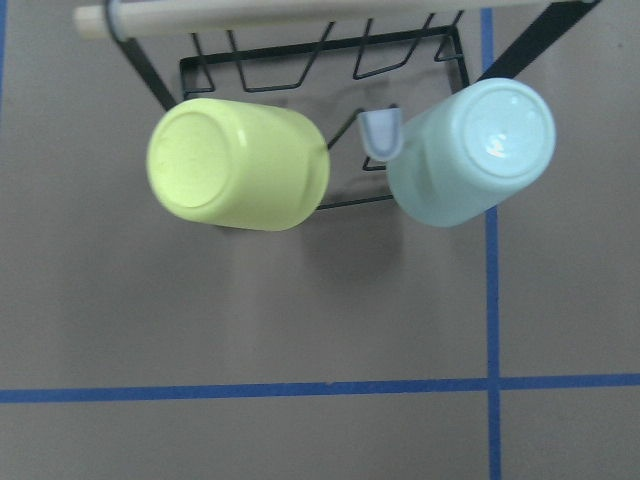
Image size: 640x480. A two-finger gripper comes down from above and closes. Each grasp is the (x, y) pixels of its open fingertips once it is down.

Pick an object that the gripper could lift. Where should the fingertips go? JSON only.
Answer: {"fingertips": [[230, 91], [263, 237]]}

